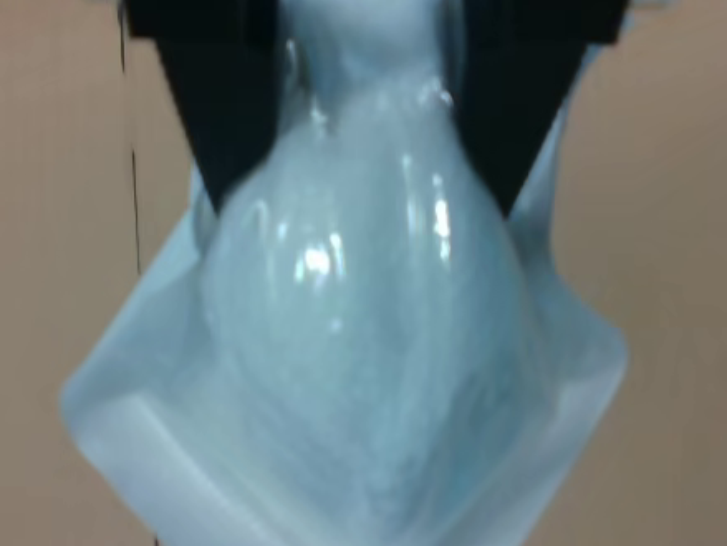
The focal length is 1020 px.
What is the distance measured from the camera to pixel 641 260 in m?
0.310

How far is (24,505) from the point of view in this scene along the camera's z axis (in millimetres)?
311

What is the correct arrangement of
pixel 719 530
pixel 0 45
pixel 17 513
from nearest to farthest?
pixel 719 530
pixel 17 513
pixel 0 45

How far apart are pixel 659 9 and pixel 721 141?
0.053 m

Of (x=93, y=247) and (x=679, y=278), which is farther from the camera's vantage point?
(x=93, y=247)

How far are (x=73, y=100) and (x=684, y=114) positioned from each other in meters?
0.216

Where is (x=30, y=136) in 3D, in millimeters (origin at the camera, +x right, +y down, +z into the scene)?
(-123, -51, 377)

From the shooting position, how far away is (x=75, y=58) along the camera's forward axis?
0.390 metres

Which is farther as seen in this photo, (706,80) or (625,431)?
(706,80)

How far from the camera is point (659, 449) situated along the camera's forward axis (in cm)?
28.4

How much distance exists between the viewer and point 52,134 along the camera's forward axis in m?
0.375

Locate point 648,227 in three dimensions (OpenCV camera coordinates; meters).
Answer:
(0.086, -0.014, 0.314)

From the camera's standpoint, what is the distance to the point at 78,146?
1.216 ft

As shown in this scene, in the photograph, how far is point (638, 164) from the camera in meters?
0.325

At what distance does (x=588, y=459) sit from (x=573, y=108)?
118 mm

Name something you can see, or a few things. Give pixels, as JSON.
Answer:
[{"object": "small white soft packet", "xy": [358, 402]}]

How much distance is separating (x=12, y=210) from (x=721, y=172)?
238 mm

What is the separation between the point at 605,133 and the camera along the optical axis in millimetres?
332
